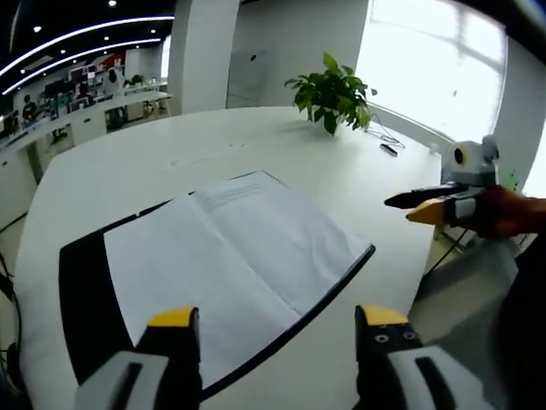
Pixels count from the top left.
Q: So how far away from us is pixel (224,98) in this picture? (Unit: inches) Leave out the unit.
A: 109.7
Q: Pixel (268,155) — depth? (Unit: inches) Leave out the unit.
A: 23.6
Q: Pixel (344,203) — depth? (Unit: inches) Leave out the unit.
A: 17.3
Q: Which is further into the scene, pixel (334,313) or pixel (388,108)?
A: pixel (388,108)
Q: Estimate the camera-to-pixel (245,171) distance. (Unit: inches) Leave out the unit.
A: 19.5
